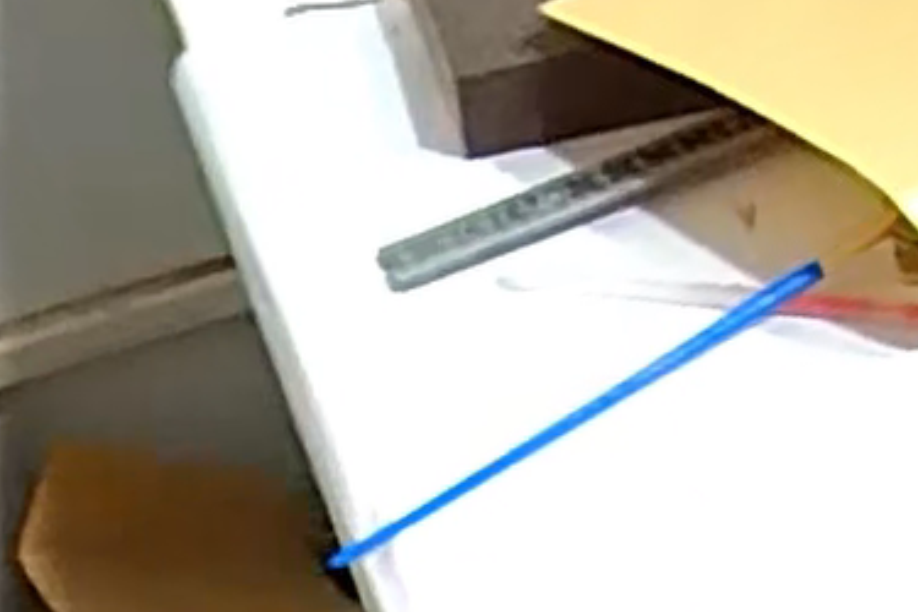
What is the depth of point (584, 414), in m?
0.34
